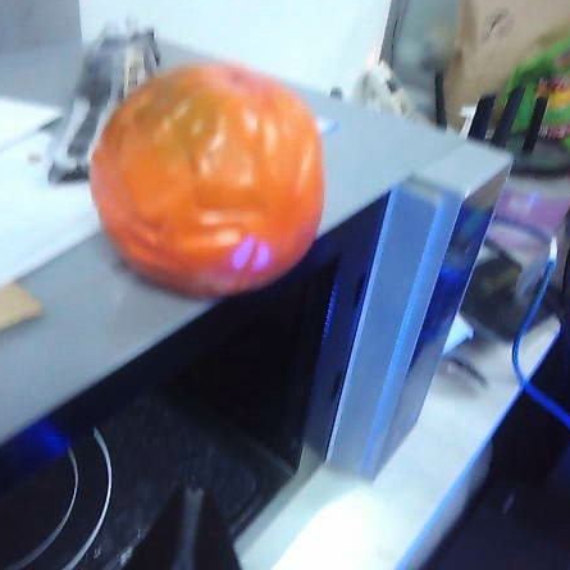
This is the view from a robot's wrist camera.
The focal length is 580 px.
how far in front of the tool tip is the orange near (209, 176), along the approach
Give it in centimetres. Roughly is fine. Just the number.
9
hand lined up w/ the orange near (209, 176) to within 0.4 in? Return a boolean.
false
